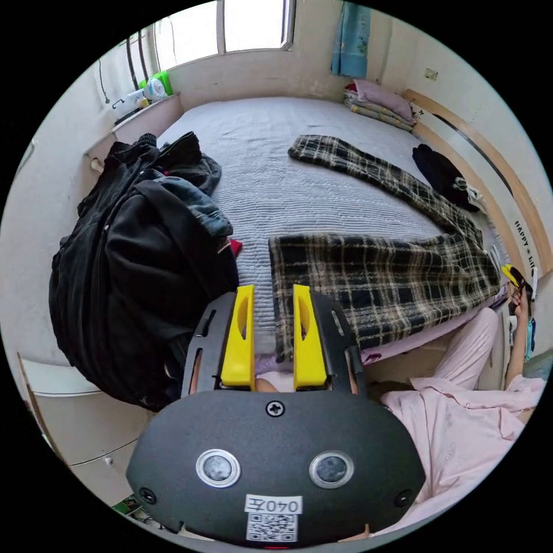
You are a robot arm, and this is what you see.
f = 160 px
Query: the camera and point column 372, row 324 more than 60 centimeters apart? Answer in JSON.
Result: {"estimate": false}
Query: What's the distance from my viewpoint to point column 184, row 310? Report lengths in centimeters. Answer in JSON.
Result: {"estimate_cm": 18.5}
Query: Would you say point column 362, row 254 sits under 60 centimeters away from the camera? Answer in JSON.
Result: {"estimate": true}
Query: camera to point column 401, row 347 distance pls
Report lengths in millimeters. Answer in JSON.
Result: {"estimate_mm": 305}
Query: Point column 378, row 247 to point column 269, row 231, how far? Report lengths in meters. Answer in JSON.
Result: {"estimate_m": 0.260}
